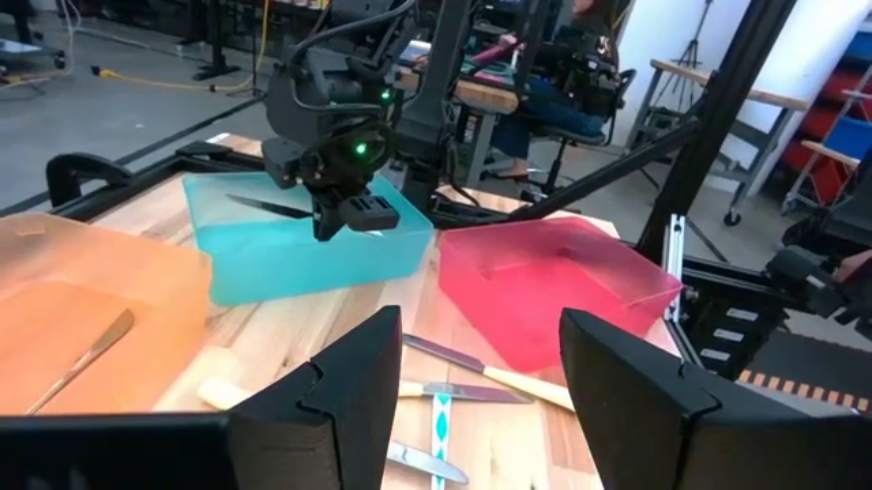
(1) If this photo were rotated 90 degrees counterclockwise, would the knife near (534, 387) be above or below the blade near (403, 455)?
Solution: Above.
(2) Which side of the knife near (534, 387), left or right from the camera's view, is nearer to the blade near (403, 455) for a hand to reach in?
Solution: Left.
